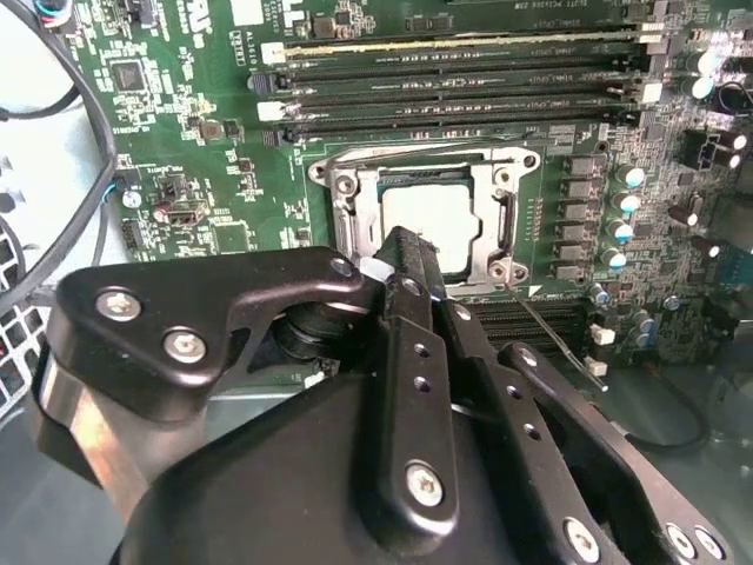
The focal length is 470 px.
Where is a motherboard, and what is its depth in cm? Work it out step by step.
Pixel: (558, 140)
Opposite edges: (115, 187), (735, 187)
Span in the image = 735 - 115 = 620 px
Physical span ≈ 29.0 cm
Depth = focal length * physical span / span in the image = 470 * 29.0 / 620 = 22.0 cm
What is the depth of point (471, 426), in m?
0.090
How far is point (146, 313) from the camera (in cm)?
7.1
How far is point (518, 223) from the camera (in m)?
0.225
